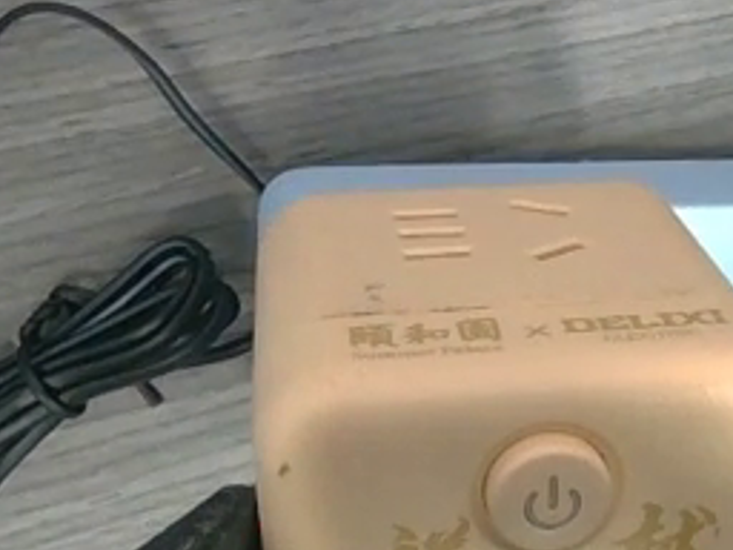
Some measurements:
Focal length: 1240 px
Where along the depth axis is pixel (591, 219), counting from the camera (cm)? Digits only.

14.6

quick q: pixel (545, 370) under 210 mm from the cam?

yes

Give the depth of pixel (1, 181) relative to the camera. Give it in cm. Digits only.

19.8

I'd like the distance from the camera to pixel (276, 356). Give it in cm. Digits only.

12.0

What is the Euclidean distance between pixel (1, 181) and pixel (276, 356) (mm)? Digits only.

93

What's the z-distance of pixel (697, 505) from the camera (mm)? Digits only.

116

